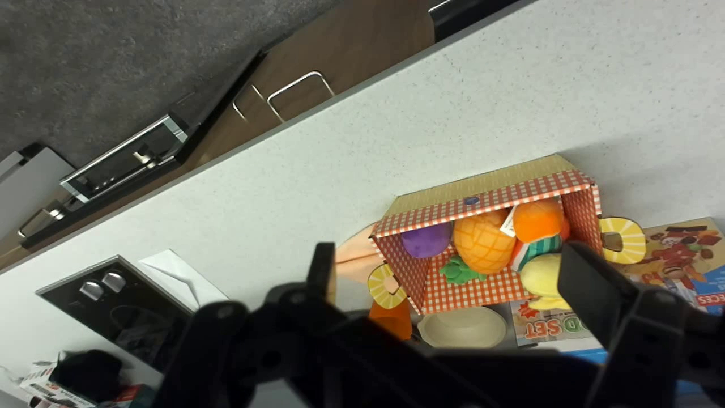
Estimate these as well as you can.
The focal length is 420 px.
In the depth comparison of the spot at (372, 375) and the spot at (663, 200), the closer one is the spot at (372, 375).
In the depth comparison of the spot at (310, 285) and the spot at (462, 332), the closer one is the spot at (310, 285).
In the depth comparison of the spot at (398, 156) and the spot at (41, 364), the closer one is the spot at (398, 156).
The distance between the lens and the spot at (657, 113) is 493 millimetres.
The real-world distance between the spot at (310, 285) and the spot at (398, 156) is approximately 472 millimetres.
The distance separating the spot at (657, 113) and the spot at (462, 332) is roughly 528 millimetres.
